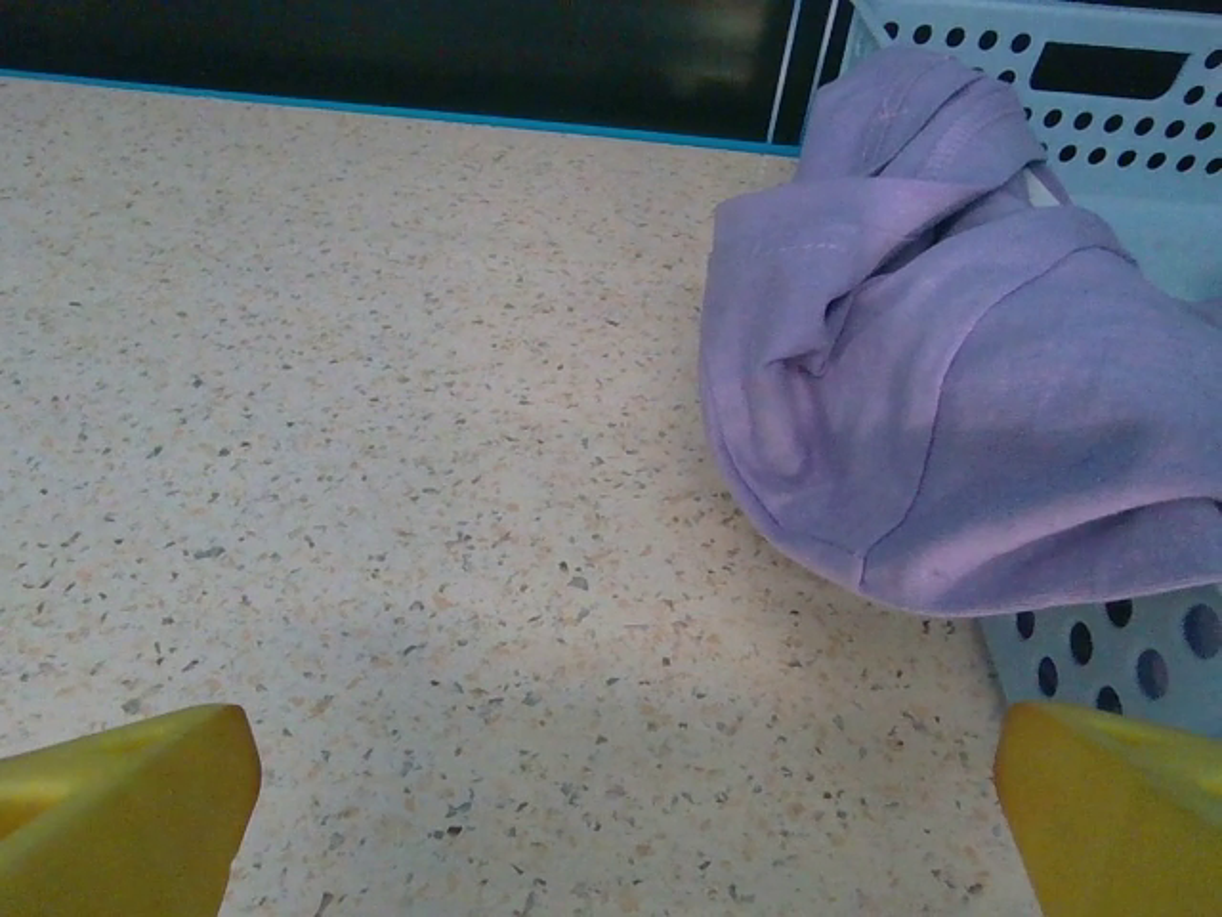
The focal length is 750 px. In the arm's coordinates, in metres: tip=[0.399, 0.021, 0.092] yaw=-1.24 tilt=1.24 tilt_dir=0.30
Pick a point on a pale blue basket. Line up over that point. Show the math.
Pale blue basket: pixel (1127, 660)
Spot straight below the gripper: below the image
Error right in the image ≈ 0.100 m
Error up in the image ≈ 0.033 m
Image right, in the arm's axes = (cos(yaw), sin(yaw)) = (cos(-1.24), sin(-1.24)) = (0.325, -0.946)
Image up, in the arm's axes = (-sin(yaw), cos(yaw)) = (0.946, 0.325)
Move = error right × image right + error up × image up = 0.100 × (0.325, -0.946) + 0.033 × (0.946, 0.325) = (0.064, -0.084) m
Goal = tip + move = (0.399, 0.021) + (0.064, -0.084) = (0.463, -0.063) m
Distance to move = √(0.064² + (-0.084)²) = 0.106 m
Lined up before moving (within 0.02 m)? 0.106 ≥ 0.02, so no
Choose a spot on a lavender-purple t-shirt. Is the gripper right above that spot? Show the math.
Lavender-purple t-shirt: pixel (957, 402)
Spot straight below the gripper: below the image
Error right in the image ≈ 0.070 m
Error up in the image ≈ 0.077 m
Image right, in the arm's axes = (cos(yaw), sin(yaw)) = (cos(-1.24), sin(-1.24)) = (0.325, -0.946)
Image up, in the arm's axes = (-sin(yaw), cos(yaw)) = (0.946, 0.325)
Move = error right × image right + error up × image up = 0.070 × (0.325, -0.946) + 0.077 × (0.946, 0.325) = (0.096, -0.041) m
Goal = tip + move = (0.399, 0.021) + (0.096, -0.041) = (0.495, -0.020) m
Distance to move = √(0.096² + (-0.041)²) = 0.104 m
Lined up (within 0.02 m)? 0.104 ≥ 0.02, so no
